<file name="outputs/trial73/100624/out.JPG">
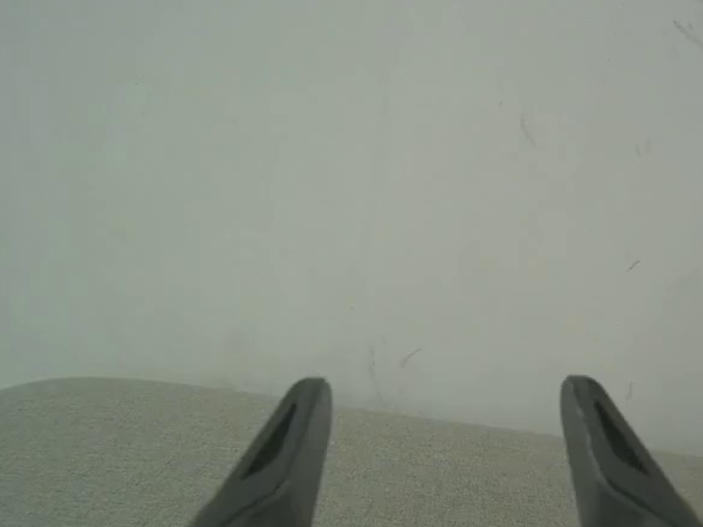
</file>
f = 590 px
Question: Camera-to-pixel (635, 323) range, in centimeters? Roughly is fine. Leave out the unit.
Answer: 53

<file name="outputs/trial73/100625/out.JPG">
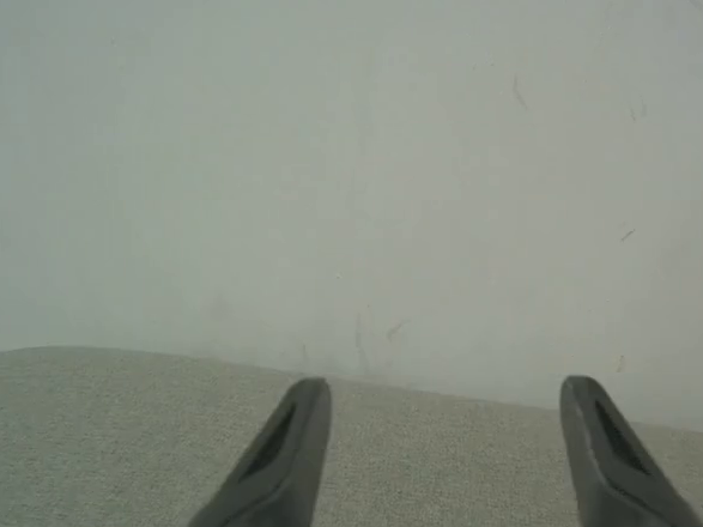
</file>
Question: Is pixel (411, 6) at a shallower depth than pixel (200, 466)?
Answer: No.

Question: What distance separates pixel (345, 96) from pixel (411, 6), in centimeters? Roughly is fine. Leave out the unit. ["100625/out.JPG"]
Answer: 9

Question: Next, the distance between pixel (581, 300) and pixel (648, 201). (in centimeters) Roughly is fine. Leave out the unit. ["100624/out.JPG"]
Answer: 11

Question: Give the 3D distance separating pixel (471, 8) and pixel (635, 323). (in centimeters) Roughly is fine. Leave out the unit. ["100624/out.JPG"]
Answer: 32

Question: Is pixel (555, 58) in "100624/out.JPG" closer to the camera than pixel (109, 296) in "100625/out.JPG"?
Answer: Yes.

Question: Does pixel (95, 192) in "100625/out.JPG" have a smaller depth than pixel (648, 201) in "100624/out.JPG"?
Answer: No.

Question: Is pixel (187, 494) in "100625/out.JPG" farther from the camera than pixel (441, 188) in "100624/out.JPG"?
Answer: No.

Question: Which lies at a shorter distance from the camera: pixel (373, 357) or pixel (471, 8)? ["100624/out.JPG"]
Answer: pixel (471, 8)

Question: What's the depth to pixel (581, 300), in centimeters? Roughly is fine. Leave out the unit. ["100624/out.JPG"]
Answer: 54

